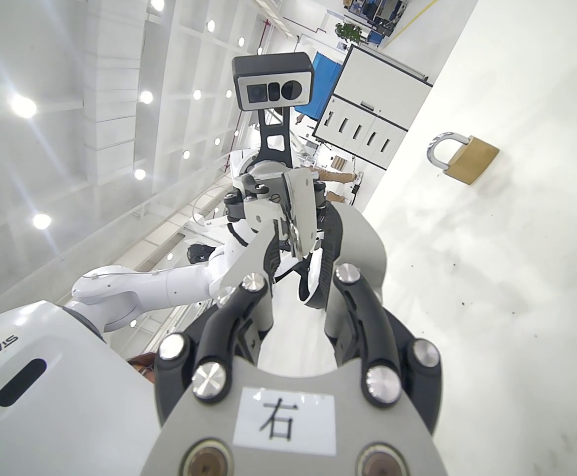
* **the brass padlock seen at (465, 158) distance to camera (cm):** 23.0
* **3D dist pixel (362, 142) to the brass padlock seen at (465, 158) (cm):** 197.2
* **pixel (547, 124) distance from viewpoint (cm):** 17.3
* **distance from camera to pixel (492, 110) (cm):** 24.3
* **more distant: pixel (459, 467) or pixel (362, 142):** pixel (362, 142)
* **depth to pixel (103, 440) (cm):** 30.8
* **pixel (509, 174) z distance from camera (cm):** 20.0
